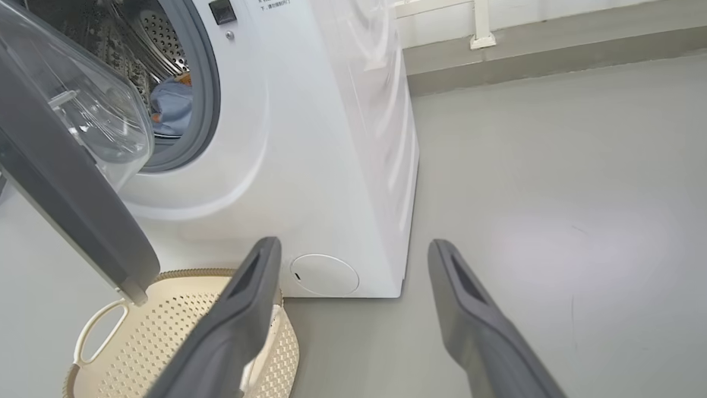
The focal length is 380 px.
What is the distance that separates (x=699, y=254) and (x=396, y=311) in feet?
1.366

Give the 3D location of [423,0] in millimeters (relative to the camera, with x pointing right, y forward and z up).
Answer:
(192, 996, 545)

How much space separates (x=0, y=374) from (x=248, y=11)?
883 mm

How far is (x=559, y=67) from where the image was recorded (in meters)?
0.962

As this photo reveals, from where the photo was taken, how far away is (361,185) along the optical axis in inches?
16.72

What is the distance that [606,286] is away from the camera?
501 millimetres

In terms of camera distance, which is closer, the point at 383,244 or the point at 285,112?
the point at 285,112

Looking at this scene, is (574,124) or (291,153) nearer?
(291,153)

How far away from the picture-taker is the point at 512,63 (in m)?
0.977

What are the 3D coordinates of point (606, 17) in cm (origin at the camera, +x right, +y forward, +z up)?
(70.8, 101.5, 50.7)

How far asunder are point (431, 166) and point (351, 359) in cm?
45.4

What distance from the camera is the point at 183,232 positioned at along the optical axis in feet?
1.808

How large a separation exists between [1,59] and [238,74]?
219 mm

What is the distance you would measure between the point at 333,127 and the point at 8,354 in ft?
2.888

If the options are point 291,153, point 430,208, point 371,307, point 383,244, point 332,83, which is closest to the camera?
point 332,83

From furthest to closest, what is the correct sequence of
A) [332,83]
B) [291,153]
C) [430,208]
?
[430,208] > [291,153] > [332,83]

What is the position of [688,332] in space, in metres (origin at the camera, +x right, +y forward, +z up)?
(0.387, 0.429, -0.155)

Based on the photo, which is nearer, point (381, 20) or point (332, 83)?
point (332, 83)

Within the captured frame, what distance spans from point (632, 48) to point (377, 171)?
33.51 inches

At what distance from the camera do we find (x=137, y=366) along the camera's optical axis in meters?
0.551

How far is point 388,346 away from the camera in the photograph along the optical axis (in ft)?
1.704

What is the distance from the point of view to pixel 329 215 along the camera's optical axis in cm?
46.6

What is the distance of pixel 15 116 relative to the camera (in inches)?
7.31
